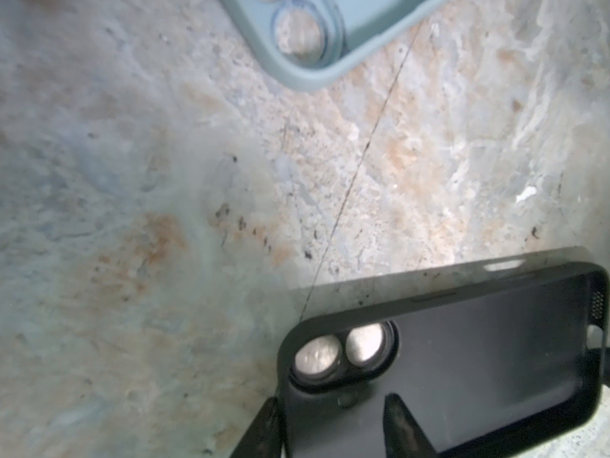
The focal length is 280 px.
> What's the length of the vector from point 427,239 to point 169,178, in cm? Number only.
8.6
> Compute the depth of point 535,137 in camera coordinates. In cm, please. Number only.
10.9
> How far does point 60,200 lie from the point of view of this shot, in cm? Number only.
7.9
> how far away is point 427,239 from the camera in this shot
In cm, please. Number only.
10.2
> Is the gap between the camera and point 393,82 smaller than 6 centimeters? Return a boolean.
False
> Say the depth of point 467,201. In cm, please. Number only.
10.5
